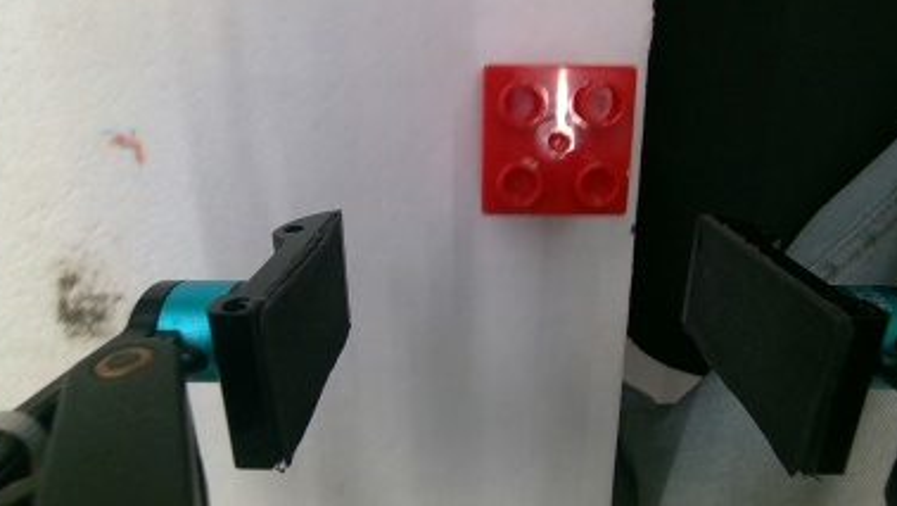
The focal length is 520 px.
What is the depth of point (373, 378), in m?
0.17
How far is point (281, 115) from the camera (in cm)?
15.1
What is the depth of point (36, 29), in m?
0.15
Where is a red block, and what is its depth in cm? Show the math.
Pixel: (561, 108)
Edge pixels: (485, 138), (632, 138)
Apparent size = 632 − 485 = 147 px
Physical size ≈ 2.9 cm
Distance from the camera = focal length × physical size ÷ apparent size = 520 × 2.9 ÷ 147 = 10.3 cm
